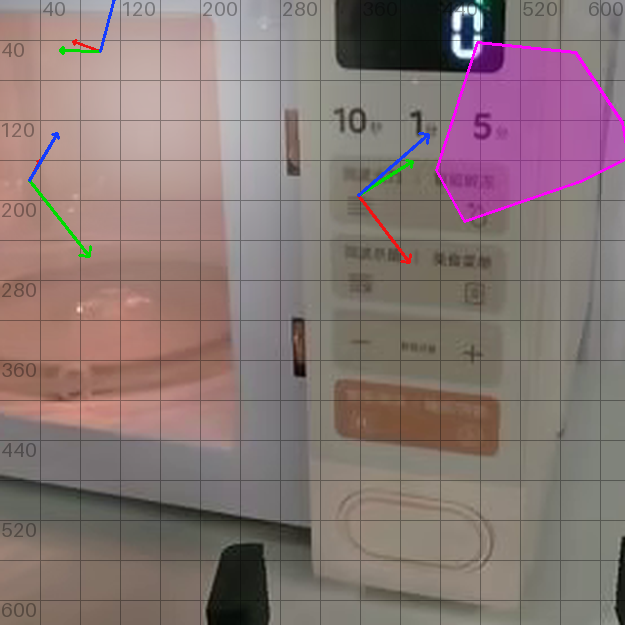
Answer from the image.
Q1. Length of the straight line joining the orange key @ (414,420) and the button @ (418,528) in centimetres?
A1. 4.5

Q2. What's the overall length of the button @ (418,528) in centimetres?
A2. 5.6

